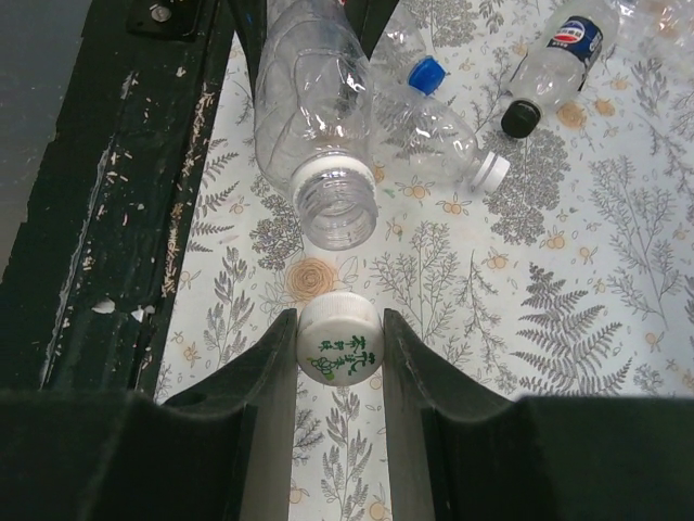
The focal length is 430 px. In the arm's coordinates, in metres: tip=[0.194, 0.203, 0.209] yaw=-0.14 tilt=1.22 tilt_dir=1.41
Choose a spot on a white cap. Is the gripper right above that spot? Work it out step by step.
White cap: at (341, 331)
Going straight down, the gripper lands at: (343, 320)
Offset right in the image ≈ -0.002 m
Offset up in the image ≈ -0.007 m
Image right, in the arm's axes = (cos(yaw), sin(yaw)) = (cos(-0.14), sin(-0.14)) = (0.990, -0.140)
Image up, in the arm's axes = (-sin(yaw), cos(yaw)) = (0.140, 0.990)
Move = offset right × image right + offset up × image up = -0.002 × (0.990, -0.140) + (-0.007) × (0.140, 0.990) = (-0.003, -0.007) m
Target = tip + move = (0.194, 0.203) + (-0.003, -0.007) = (0.191, 0.196) m
Length of the move = √((-0.003)² + (-0.007)²) = 0.008 m
Lined up (within 0.02 m)? 0.008 < 0.02, so yes
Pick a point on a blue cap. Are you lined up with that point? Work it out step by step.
Blue cap: at (427, 75)
Going straight down, the gripper lands at: (343, 320)
Offset right in the image ≈ 0.081 m
Offset up in the image ≈ 0.255 m
Image right, in the arm's axes = (cos(yaw), sin(yaw)) = (cos(-0.14), sin(-0.14)) = (0.990, -0.140)
Image up, in the arm's axes = (-sin(yaw), cos(yaw)) = (0.140, 0.990)
Move = offset right × image right + offset up × image up = 0.081 × (0.990, -0.140) + 0.255 × (0.140, 0.990) = (0.116, 0.241) m
Target = tip + move = (0.194, 0.203) + (0.116, 0.241) = (0.310, 0.444) m
Length of the move = √(0.116² + 0.241²) = 0.267 m
Lined up (within 0.02 m)? 0.267 ≥ 0.02, so no
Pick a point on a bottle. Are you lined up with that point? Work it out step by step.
Bottle: at (548, 78)
Going straight down, the gripper lands at: (343, 320)
Offset right in the image ≈ 0.189 m
Offset up in the image ≈ 0.253 m
Image right, in the arm's axes = (cos(yaw), sin(yaw)) = (cos(-0.14), sin(-0.14)) = (0.990, -0.140)
Image up, in the arm's axes = (-sin(yaw), cos(yaw)) = (0.140, 0.990)
Move = offset right × image right + offset up × image up = 0.189 × (0.990, -0.140) + 0.253 × (0.140, 0.990) = (0.223, 0.224) m
Target = tip + move = (0.194, 0.203) + (0.223, 0.224) = (0.417, 0.427) m
Length of the move = √(0.223² + 0.224²) = 0.316 m
Lined up (within 0.02 m)? 0.316 ≥ 0.02, so no
